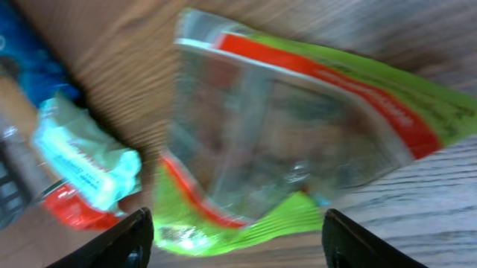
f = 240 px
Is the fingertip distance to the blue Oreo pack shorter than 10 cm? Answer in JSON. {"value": false}
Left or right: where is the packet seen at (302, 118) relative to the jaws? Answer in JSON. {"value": "right"}
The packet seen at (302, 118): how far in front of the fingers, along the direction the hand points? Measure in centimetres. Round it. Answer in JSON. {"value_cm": 5}
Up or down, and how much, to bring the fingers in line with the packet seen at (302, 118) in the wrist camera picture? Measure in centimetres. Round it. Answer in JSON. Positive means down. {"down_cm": -2}
